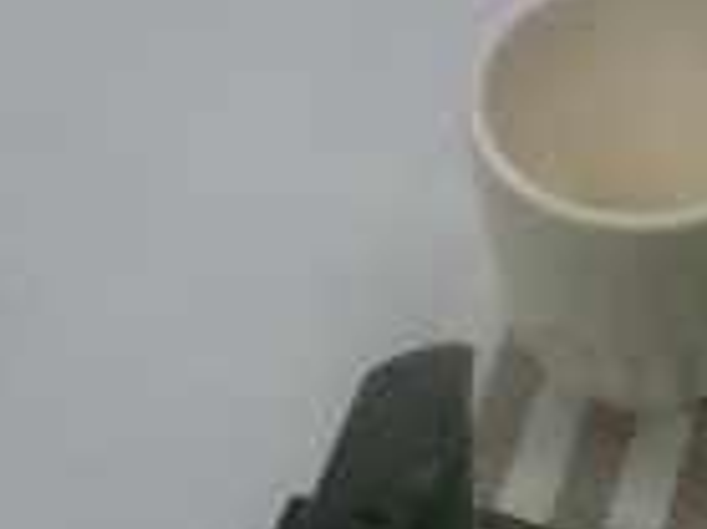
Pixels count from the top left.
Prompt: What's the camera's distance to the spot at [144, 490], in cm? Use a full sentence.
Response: The distance from the camera to the spot at [144, 490] is 24.5 cm.

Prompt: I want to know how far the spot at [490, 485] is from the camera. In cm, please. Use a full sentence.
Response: The depth of the spot at [490, 485] is 22.7 cm.

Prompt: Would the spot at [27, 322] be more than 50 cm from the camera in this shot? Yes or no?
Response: no

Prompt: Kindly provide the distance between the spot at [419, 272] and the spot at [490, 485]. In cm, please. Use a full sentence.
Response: Taking depth into account, the spot at [419, 272] and the spot at [490, 485] are 5.8 cm apart.

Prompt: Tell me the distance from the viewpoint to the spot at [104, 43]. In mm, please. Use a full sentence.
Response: The spot at [104, 43] appears at a camera distance of 332 mm.

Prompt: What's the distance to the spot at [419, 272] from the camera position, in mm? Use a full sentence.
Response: The camera sees the spot at [419, 272] at a depth of 263 mm.

